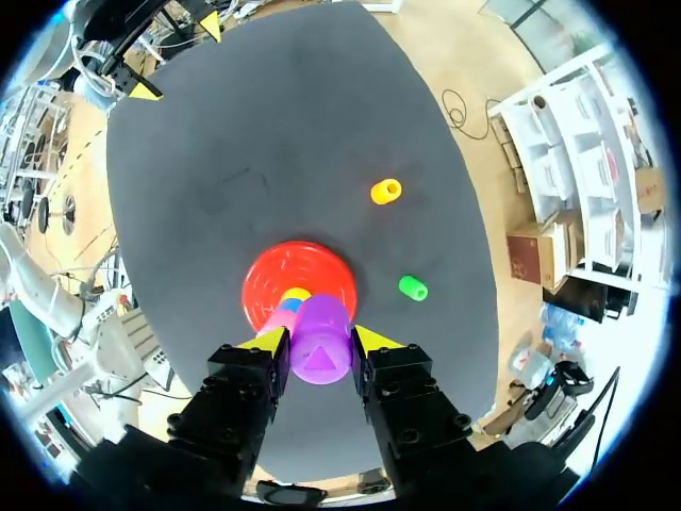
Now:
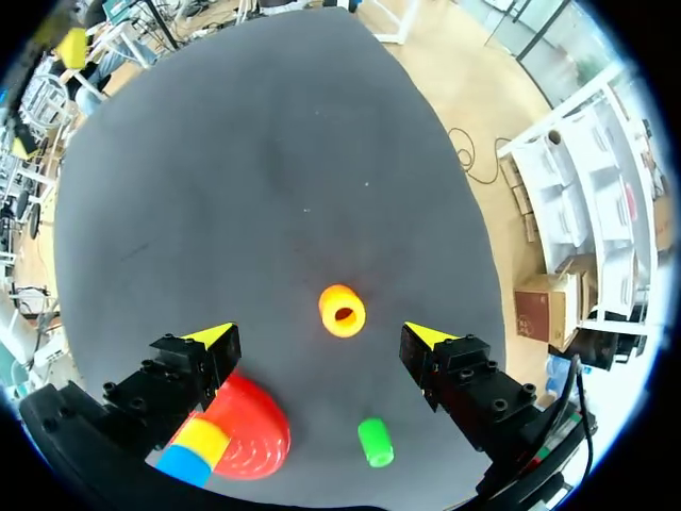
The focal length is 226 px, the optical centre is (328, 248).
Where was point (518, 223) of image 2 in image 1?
[508, 175]
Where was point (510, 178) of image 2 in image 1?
[500, 135]
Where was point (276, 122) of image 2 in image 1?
[334, 93]
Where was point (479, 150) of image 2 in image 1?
[470, 109]
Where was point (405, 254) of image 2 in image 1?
[416, 167]
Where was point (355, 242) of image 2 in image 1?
[388, 159]
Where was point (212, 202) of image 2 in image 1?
[300, 138]
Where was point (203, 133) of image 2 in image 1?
[282, 96]
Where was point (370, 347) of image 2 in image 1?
[402, 219]
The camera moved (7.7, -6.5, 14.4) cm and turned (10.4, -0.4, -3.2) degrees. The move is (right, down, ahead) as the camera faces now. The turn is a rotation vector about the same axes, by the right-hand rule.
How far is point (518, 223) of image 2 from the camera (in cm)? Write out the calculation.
Same point in image 1: (508, 175)
Lens distortion: too large to triangulate
Depth ≈ 101.0 cm
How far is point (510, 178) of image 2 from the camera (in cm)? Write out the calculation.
Same point in image 1: (500, 135)
Lens distortion: too large to triangulate
Depth ≈ 100.4 cm
